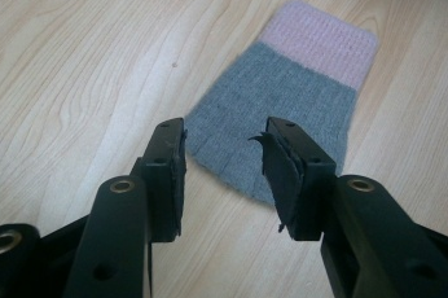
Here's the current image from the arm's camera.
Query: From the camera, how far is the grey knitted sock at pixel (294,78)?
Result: The estimated depth of the grey knitted sock at pixel (294,78) from the camera is 21.4 cm.
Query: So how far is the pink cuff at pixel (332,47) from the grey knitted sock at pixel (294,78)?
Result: The 3D distance between the pink cuff at pixel (332,47) and the grey knitted sock at pixel (294,78) comes to 4.3 cm.
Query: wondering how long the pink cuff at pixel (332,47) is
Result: The length of the pink cuff at pixel (332,47) is about 8.6 cm.
